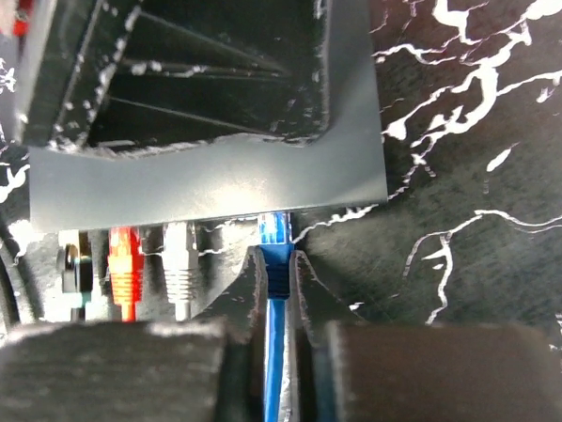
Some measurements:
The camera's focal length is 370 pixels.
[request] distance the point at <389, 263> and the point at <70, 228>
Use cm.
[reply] As the crow flies, the point at <389, 263> to the point at <70, 228> is 13.6 centimeters.
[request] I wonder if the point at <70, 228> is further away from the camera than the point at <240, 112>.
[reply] yes
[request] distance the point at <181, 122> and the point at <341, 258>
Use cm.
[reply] The point at <181, 122> and the point at <341, 258> are 8.8 centimeters apart.
